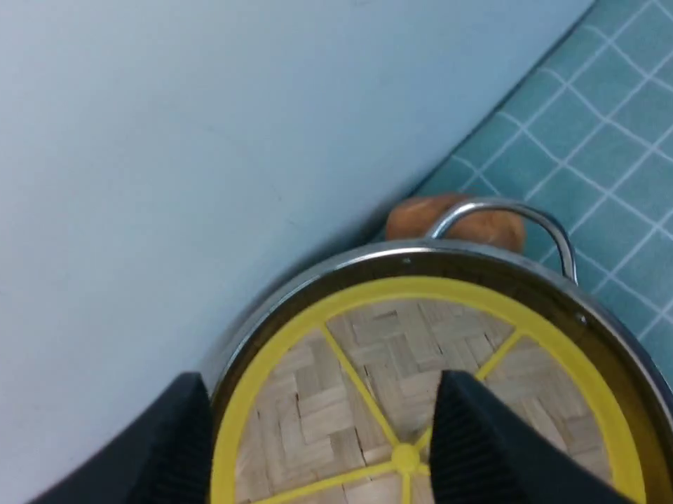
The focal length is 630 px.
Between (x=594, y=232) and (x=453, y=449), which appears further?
(x=594, y=232)

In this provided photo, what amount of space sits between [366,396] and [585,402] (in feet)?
0.341

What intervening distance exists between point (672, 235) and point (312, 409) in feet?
0.795

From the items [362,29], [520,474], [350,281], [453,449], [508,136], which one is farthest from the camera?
[508,136]

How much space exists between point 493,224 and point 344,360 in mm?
115

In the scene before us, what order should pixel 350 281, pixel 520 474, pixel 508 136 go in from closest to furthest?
pixel 520 474
pixel 350 281
pixel 508 136

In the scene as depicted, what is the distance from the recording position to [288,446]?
0.323 m

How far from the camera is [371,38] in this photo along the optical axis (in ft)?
0.914

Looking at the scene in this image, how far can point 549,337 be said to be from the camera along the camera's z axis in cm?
32.2

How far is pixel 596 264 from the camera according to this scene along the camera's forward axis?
0.394m

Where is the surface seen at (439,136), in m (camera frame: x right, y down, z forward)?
(0.064, -0.073, 0.403)

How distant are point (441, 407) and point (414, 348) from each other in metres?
0.221

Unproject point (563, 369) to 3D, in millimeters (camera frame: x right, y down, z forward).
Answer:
(110, 58, 315)

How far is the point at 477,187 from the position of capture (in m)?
0.420

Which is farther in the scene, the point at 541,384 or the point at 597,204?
the point at 597,204

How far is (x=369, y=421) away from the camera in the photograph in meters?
0.321

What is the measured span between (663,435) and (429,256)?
0.440 feet

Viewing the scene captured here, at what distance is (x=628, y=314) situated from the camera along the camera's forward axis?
38.0 centimetres

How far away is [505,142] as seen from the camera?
0.429 m

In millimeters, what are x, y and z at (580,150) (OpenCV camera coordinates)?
(158, -66, 420)

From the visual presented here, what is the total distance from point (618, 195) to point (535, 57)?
0.369 feet

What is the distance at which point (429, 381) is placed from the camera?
320 millimetres

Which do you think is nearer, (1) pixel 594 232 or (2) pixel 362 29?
(2) pixel 362 29
